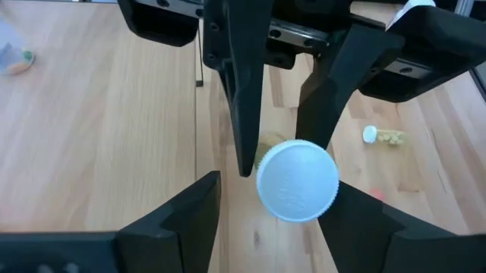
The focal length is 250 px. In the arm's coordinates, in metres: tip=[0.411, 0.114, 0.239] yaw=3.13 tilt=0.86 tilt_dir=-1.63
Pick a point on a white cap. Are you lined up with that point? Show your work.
White cap: pixel (298, 174)
Spot straight below the gripper: (244, 242)
Offset right in the image ≈ 0.004 m
Offset up in the image ≈ -0.010 m (measured parallel to the ground, though from here the point appears above the landing spot)
Image right, in the arm's axes = (cos(yaw), sin(yaw)) = (cos(3.13), sin(3.13)) = (-1.000, 0.012)
Image up, in the arm's axes = (-sin(yaw), cos(yaw)) = (-0.012, -1.000)
Move = offset right · image right + offset up · image up = 0.004 · (-1.000, 0.012) + (-0.010) · (-0.012, -1.000) = (-0.004, 0.010) m
Goal = tip + move = (0.411, 0.114) + (-0.004, 0.010) = (0.407, 0.124) m
Length of the move = √((-0.004)² + 0.010²) = 0.011 m
Lined up (within 0.02 m)? 0.011 < 0.02, so yes
